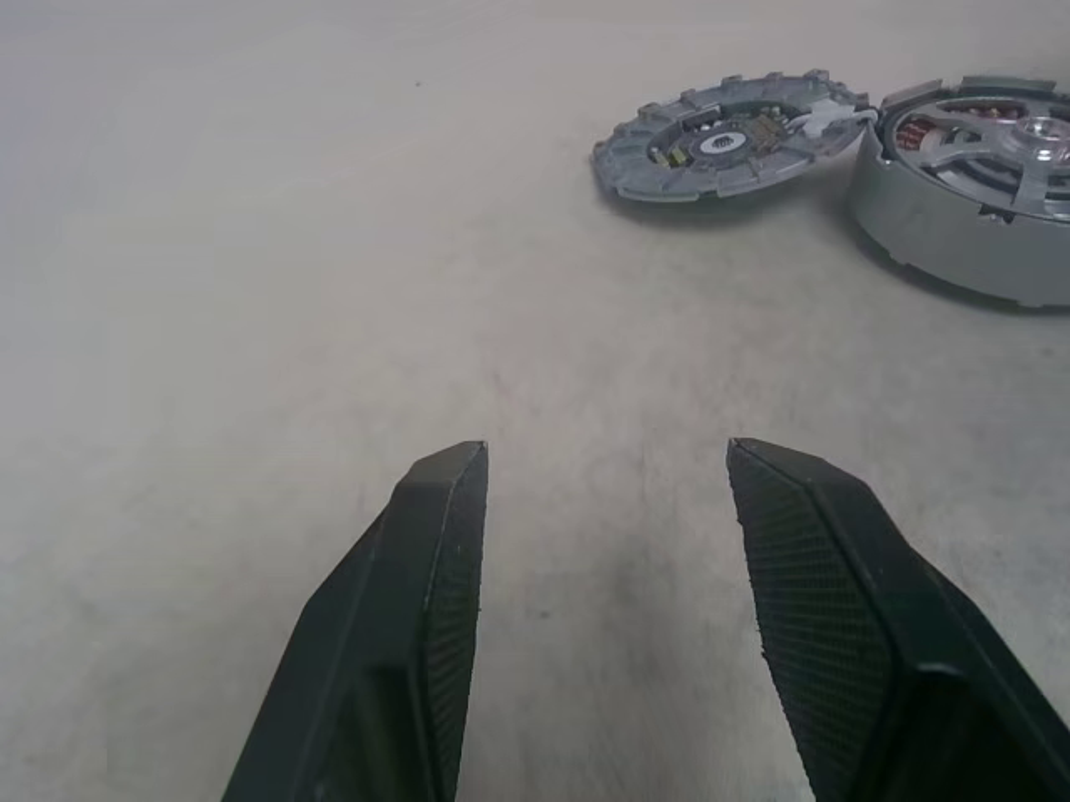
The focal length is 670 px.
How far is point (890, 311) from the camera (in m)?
0.17
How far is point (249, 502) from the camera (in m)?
0.15
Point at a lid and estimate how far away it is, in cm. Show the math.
Pixel: (733, 137)
Edges: (599, 178), (864, 95)
Span in the image = sqrt((864 - 599)^2 + (178 - 95)^2) = 278 px
Physical span ≈ 8.6 cm
Depth = focal length * physical span / span in the image = 670 * 8.6 / 278 = 20.7 cm
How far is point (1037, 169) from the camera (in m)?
0.17
